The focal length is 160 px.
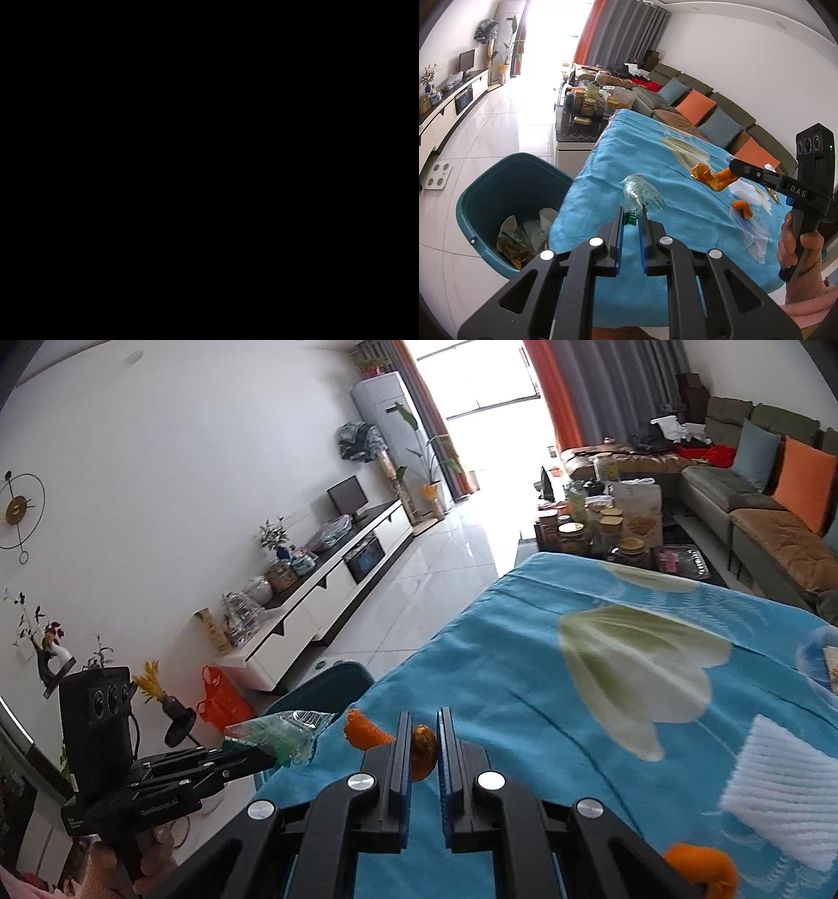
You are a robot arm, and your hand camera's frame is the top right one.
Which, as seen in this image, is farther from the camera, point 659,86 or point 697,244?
point 659,86

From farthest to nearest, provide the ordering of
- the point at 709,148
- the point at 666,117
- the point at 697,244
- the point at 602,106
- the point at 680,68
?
the point at 680,68
the point at 666,117
the point at 602,106
the point at 709,148
the point at 697,244

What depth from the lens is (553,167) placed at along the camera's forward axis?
0.267 meters

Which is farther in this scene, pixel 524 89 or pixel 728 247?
pixel 524 89

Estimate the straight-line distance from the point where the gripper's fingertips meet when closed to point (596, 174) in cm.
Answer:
10.0

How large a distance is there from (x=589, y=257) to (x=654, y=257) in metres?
0.032

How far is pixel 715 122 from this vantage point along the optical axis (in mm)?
1521

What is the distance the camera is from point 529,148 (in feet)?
3.760

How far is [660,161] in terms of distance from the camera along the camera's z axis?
29.7cm

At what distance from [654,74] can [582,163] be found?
2457 mm

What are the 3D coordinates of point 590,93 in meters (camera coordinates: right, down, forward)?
(-0.283, -0.538, 1.038)

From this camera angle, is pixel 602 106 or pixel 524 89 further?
pixel 524 89

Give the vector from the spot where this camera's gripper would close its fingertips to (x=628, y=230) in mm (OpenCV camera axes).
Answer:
(-1, 32, 36)

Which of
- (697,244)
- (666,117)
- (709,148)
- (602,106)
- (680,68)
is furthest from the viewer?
(680,68)

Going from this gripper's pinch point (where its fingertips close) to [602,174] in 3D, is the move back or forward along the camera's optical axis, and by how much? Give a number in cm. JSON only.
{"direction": "forward", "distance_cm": 8.9}

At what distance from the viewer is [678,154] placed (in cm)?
33.2

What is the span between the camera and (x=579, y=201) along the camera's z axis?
0.178 metres

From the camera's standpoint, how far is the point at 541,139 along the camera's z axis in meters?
1.288

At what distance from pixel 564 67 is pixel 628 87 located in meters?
2.009

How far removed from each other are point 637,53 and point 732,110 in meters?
2.542

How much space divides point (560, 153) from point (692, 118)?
61.46 inches

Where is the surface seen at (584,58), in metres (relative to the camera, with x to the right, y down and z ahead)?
(-0.931, -2.272, 2.633)

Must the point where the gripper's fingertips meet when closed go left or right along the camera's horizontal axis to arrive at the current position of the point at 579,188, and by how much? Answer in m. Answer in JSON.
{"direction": "left", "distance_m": 0.063}

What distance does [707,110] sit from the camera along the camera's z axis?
1614mm

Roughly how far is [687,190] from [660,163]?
71mm

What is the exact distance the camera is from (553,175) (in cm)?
26.9

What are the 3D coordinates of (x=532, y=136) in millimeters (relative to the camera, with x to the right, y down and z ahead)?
(-901, -299, 1263)
